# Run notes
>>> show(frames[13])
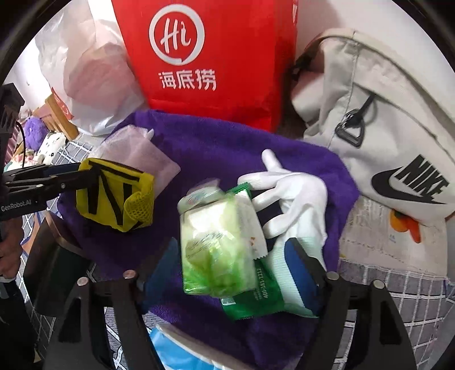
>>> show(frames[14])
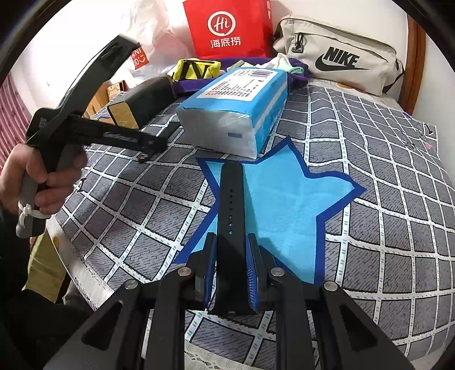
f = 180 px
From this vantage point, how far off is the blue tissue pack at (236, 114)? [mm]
The blue tissue pack at (236, 114) sits about 142 millimeters away.
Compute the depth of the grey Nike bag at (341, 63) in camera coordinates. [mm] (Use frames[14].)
272 millimeters.
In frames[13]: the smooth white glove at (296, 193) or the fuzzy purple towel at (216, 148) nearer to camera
The smooth white glove.
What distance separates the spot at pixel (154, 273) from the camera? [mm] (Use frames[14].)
About 118 millimeters.
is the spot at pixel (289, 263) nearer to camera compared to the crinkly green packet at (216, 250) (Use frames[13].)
Yep
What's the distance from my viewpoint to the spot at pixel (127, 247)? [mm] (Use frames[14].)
Depth: 135 millimeters.
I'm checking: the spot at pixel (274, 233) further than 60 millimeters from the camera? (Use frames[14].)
Yep
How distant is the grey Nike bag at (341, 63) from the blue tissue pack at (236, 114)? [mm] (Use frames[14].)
Looks like 385 millimeters.
